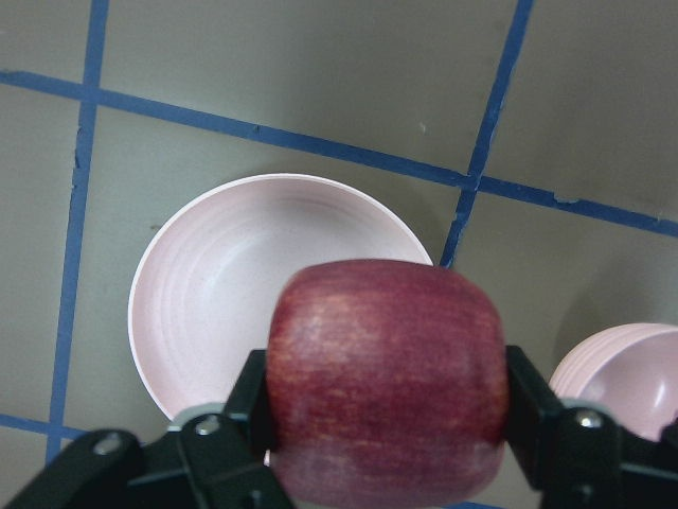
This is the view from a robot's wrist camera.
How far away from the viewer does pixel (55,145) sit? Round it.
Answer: Approx. 30 centimeters.
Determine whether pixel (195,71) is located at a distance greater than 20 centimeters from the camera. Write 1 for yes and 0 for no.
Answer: 1
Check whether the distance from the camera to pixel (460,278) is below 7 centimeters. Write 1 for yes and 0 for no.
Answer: 0
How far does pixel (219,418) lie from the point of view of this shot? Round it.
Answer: Approx. 11 centimeters.
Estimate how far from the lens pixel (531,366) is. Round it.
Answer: Approx. 13 centimeters.
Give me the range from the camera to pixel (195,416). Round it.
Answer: Approx. 11 centimeters.
